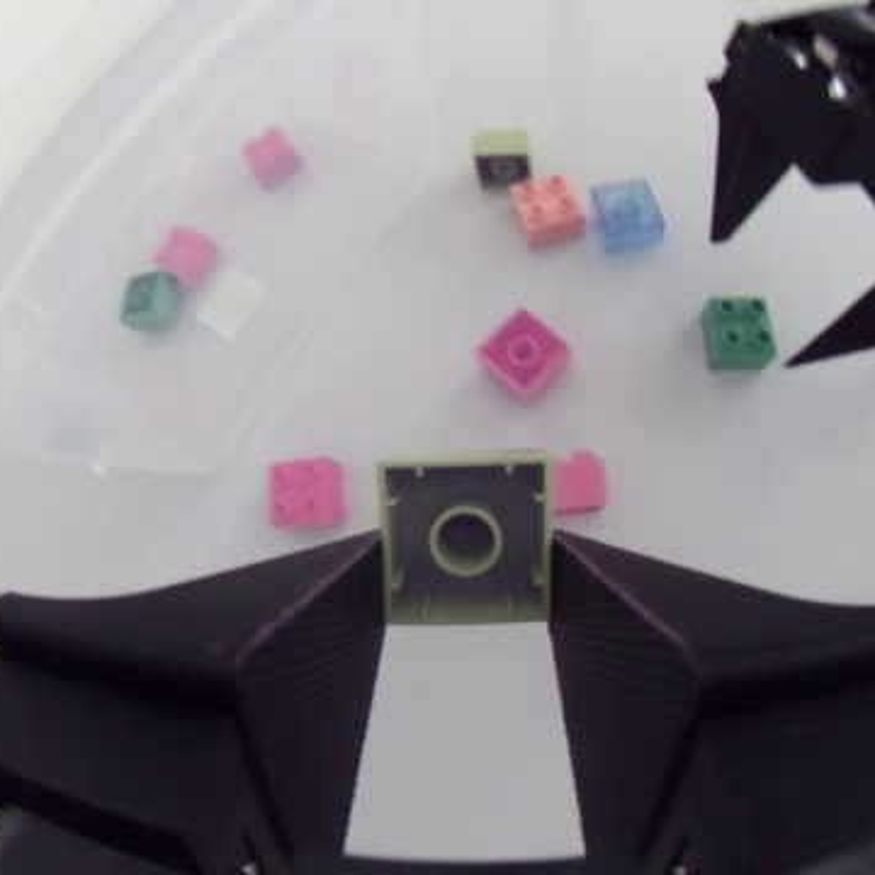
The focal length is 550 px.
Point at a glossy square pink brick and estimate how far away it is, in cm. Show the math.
Position in the image: (523, 353)
Edge pixels: (499, 379), (551, 328)
Span in the image = √((551 - 499)² + (379 - 328)²) = 73 px
Real span ≈ 3.3 cm
Depth = focal length · real span / span in the image = 550 · 3.3 / 73 = 24.9 cm
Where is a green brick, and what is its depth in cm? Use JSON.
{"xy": [735, 319], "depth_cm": 23.7}
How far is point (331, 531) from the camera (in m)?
0.258
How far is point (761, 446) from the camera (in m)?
0.236
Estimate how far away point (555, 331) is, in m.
0.246
